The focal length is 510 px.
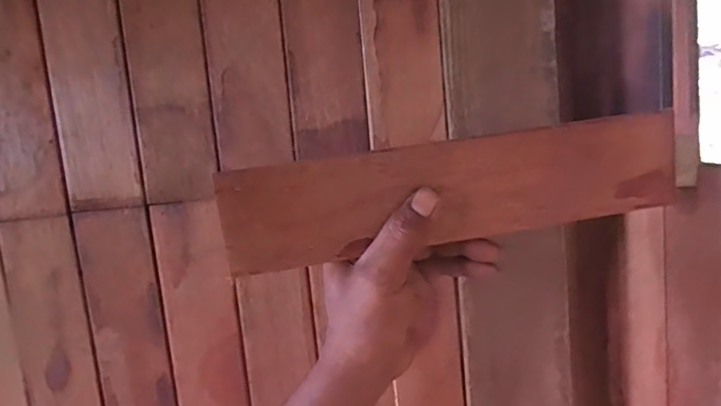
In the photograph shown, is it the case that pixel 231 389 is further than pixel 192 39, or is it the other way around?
pixel 231 389

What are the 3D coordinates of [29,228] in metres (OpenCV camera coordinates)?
(-0.284, 0.021, 0.433)

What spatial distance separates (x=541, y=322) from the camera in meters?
0.457

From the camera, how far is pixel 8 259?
43.6 centimetres

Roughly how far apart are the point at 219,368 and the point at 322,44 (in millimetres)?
303

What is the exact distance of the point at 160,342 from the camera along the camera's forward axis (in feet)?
1.506

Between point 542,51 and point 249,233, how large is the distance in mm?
291

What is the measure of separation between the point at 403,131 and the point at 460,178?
0.420 feet

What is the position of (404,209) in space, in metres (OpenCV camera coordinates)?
(0.027, 0.004, 0.309)

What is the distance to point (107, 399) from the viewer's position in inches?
18.21

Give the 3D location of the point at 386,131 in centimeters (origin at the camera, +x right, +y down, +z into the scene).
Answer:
(2.3, -6.1, 43.5)

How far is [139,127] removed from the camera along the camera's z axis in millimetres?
432

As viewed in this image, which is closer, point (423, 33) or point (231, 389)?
point (423, 33)

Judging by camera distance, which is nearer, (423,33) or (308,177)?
(308,177)

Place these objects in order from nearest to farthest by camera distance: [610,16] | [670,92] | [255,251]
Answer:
[255,251]
[670,92]
[610,16]

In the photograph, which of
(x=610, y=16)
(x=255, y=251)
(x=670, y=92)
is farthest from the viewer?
(x=610, y=16)

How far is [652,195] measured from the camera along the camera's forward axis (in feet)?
1.121

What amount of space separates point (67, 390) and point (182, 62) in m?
0.313

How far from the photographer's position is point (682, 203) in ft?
1.268

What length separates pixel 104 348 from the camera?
1.502ft

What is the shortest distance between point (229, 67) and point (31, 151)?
0.185m

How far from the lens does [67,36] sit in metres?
0.427

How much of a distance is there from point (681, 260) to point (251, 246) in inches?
13.04
